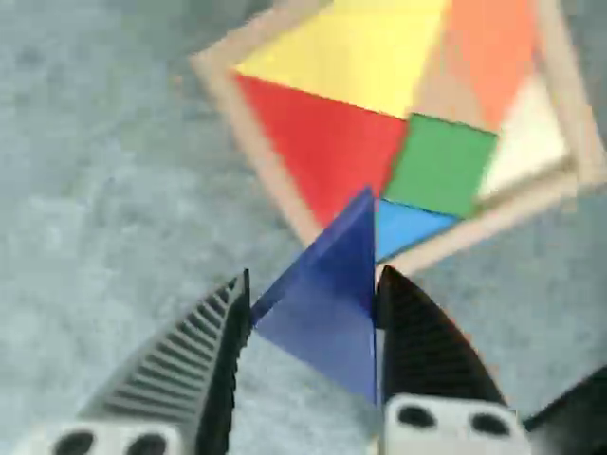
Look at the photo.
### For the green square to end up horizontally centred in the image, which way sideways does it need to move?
left

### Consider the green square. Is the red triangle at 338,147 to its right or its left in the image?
left

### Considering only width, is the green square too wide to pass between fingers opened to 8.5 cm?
no

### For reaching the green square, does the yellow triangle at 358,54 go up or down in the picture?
down

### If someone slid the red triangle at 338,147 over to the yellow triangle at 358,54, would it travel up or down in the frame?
up

